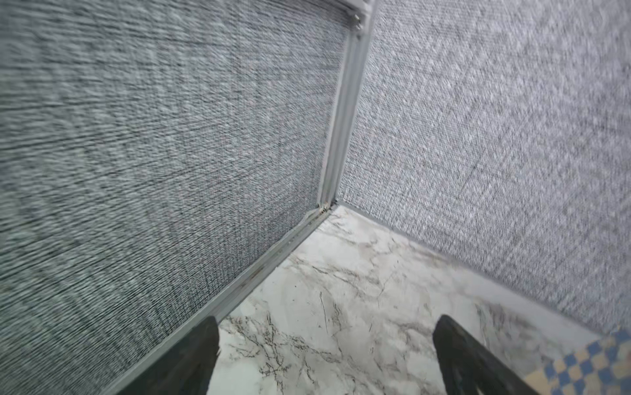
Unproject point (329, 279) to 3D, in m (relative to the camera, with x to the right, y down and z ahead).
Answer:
(0.013, 0.128, 0.372)

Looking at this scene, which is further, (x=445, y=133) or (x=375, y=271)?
(x=445, y=133)

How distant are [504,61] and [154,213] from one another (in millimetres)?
541

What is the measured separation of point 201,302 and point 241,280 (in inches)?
2.67

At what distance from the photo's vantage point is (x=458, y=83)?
1.335 ft

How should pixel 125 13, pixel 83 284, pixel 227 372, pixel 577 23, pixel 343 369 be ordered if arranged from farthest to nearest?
pixel 577 23 > pixel 343 369 > pixel 227 372 > pixel 83 284 > pixel 125 13

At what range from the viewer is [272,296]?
333 millimetres

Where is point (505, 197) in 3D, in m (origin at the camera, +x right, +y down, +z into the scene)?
(0.366, -0.002, 0.438)

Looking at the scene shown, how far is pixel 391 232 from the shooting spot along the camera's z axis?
497 mm

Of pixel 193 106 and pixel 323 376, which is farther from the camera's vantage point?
pixel 323 376

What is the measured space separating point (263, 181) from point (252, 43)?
7.14 inches

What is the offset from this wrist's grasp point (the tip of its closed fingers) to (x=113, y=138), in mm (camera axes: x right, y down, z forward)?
(-180, -99, 95)

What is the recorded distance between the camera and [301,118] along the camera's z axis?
398mm

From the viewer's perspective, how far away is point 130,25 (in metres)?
0.174

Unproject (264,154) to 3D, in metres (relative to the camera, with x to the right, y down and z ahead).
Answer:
(-0.091, -0.064, 0.350)

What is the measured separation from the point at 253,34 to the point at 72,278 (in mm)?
295

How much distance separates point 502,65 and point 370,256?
376 millimetres

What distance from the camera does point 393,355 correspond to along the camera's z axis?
11.60 inches

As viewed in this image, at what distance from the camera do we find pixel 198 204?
0.913 feet

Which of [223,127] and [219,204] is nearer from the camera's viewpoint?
[223,127]

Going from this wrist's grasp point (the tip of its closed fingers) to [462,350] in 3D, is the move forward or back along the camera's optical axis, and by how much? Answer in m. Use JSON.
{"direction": "back", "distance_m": 0.024}

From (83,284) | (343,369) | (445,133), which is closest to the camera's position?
(83,284)

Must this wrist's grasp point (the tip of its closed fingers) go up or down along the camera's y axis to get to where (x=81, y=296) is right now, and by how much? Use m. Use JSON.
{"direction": "down", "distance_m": 0.035}

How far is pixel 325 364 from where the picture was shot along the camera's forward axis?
275 millimetres

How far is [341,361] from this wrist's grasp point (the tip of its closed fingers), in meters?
0.235

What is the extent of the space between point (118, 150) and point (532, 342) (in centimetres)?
58.5

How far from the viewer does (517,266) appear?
466mm
